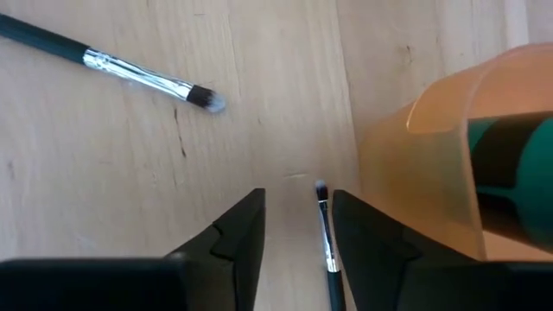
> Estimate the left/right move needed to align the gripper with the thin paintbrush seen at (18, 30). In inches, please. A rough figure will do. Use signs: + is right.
-4
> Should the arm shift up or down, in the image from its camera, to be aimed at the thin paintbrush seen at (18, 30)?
up
